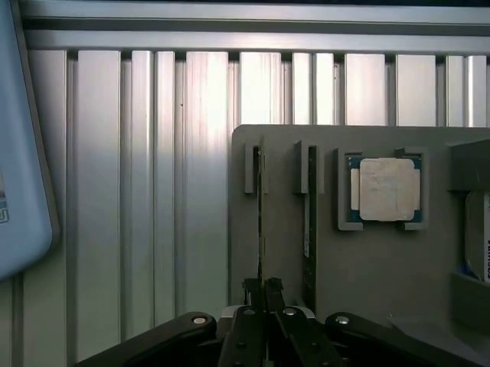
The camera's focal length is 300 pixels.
How wide does the hand have to open to take the square silver processor located at (x=385, y=183)? Measure in centimetres. Leave out the unit. -> 4.8
